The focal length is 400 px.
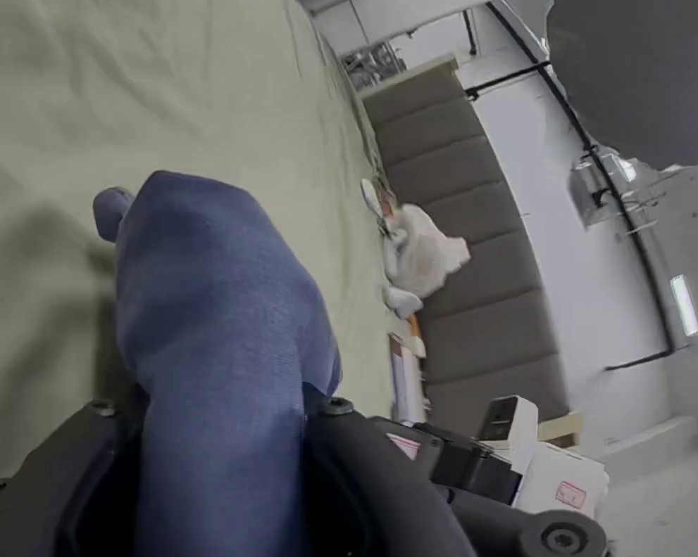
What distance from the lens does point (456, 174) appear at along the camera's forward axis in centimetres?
113.4

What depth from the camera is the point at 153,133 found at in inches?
8.70

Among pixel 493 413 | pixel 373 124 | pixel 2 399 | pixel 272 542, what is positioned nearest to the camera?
pixel 272 542

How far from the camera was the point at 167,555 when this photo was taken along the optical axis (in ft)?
0.209

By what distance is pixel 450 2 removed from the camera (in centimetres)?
246.8

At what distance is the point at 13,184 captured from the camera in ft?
0.397

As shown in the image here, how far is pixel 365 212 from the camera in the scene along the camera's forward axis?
81.1 centimetres

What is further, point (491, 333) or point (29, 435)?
point (491, 333)

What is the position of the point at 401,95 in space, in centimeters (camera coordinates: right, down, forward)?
(20.5, -60.7, 127.2)

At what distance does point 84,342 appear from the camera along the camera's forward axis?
0.486 ft

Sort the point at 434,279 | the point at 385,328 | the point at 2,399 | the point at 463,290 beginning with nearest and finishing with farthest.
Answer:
the point at 2,399 → the point at 385,328 → the point at 434,279 → the point at 463,290

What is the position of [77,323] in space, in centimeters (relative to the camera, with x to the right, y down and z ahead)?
(-11.6, 2.4, 14.7)

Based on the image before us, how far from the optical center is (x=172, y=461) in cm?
7.3

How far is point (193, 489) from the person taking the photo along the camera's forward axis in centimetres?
7.0

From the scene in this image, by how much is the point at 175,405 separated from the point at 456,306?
101.1 centimetres

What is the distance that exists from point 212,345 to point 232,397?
14mm

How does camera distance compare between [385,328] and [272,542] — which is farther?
[385,328]

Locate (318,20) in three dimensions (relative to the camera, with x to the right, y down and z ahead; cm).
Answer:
(-14.5, -227.1, 306.4)

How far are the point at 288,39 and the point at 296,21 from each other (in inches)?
7.05

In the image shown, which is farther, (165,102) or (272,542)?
(165,102)

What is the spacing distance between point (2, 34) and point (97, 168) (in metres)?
0.090

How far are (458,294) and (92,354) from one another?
98.0cm

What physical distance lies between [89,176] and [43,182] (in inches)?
1.21
